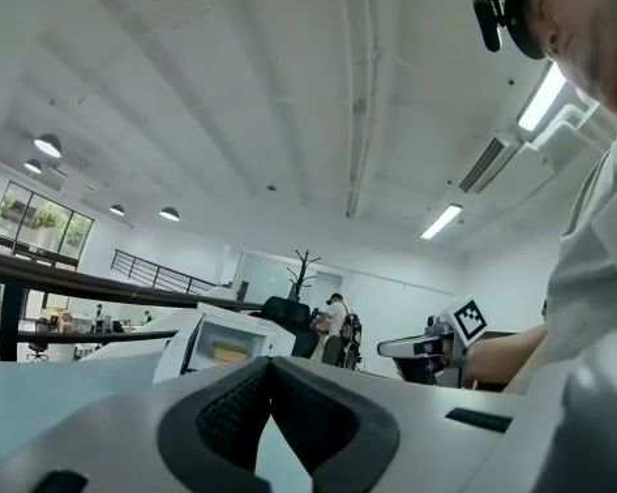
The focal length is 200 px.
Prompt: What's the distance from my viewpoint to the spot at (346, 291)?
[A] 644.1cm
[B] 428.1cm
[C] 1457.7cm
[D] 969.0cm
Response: B

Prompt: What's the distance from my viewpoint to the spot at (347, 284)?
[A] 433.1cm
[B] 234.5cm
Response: A

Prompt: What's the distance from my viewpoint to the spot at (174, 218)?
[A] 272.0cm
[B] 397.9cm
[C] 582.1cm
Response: B

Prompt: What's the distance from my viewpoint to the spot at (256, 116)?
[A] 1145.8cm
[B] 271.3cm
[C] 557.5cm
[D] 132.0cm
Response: B

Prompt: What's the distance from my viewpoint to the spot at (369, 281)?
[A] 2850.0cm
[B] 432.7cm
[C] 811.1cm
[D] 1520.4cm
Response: B

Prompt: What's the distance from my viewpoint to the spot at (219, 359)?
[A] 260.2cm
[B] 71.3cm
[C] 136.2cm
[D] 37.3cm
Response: B

